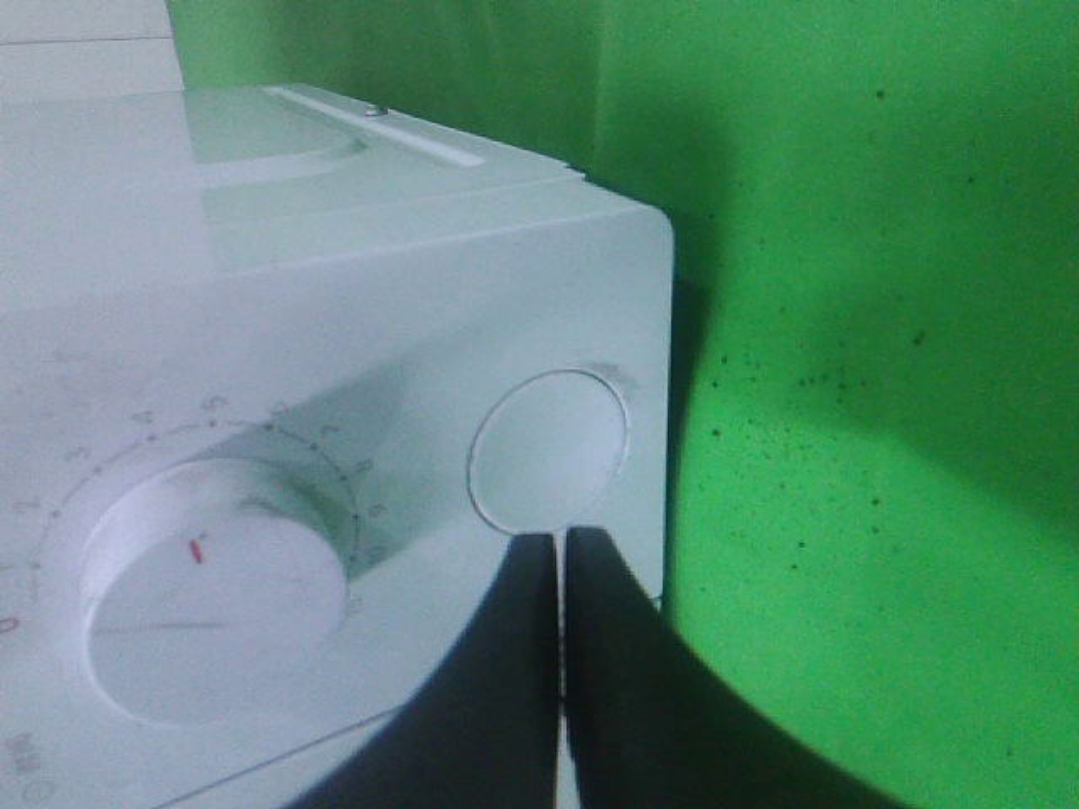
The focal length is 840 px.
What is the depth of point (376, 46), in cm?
32.0
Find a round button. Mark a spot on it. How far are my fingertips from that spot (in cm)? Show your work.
Where the fingertips would meet: at (541, 594), depth: about 12.0 cm
Round button: at (214, 577), depth: about 12.0 cm
Forward = object depth - fingertip depth = 12.0 - 12.0 = 0.0 cm
Right of the fingertips: about -4.6 cm
Down from the fingertips: about -0.3 cm
Total distance = sqrt(forward^2 + right^2 + down^2) = sqrt(0.0^2 + (-4.6)^2 + (-0.3)^2) = 4.6 cm
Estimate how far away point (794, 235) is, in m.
0.148
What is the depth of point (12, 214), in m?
0.153
